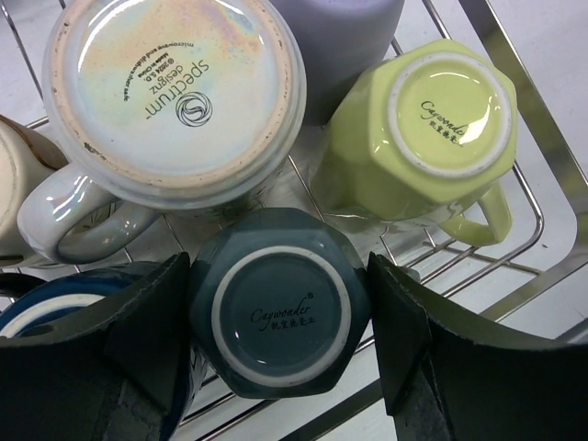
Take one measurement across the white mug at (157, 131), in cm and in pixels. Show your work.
Actual size ≈ 7.7 cm
Endpoints: (56, 131), (298, 131)
Size in pixels = 298 - 56 = 242 px
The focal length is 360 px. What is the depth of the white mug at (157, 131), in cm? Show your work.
Distance from the camera = focal length × actual size / size in pixels = 360 × 7.7 / 242 = 11.5 cm
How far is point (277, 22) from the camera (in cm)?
12.2
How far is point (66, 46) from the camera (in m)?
0.111
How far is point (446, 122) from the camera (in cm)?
13.3
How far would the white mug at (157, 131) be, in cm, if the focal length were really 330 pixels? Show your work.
Distance from the camera = focal length × actual size / size in pixels = 330 × 7.7 / 242 = 10.5 cm
